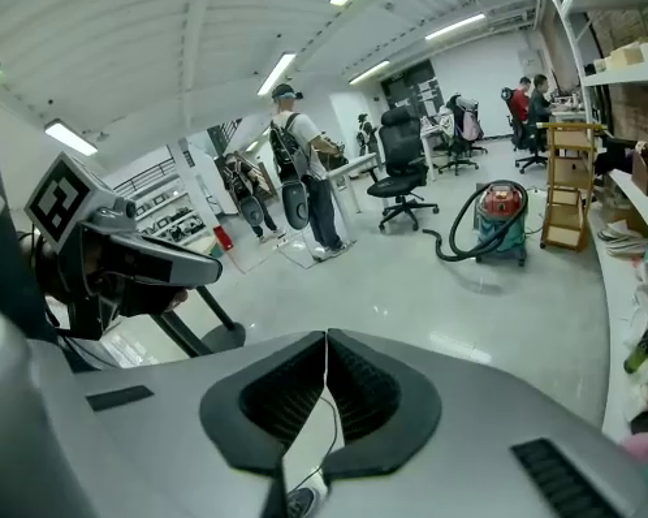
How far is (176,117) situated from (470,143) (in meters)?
5.34

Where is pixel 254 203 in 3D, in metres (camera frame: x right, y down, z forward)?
(-1.113, -0.864, 2.961)

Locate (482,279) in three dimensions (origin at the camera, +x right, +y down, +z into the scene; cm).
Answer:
(98.1, 15.0, 104.5)

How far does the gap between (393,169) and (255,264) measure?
7.013ft

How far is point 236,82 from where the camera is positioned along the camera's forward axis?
2580 mm

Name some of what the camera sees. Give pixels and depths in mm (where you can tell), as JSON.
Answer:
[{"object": "vacuum cleaner", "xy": [504, 212], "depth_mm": 886}, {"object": "hose", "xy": [459, 246]}]

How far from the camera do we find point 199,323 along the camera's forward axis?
189.2 cm

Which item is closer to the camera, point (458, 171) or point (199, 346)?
point (199, 346)

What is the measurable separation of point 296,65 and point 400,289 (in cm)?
417.4

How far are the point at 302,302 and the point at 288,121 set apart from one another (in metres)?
1.56

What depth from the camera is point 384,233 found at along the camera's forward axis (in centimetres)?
202.6

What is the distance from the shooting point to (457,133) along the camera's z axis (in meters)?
2.26

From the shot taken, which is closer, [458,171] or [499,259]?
[499,259]

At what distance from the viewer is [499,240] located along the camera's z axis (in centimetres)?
87.9

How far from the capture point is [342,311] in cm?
135.6

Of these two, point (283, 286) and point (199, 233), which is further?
point (199, 233)

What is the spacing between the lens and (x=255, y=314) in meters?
1.69

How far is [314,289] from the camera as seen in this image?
170.1 centimetres
